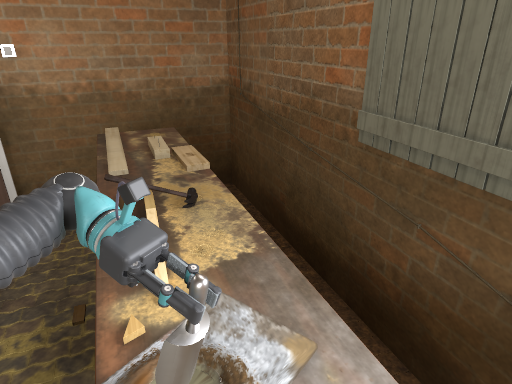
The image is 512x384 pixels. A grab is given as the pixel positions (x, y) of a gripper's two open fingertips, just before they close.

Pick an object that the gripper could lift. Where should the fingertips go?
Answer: [[116, 331], [157, 328]]

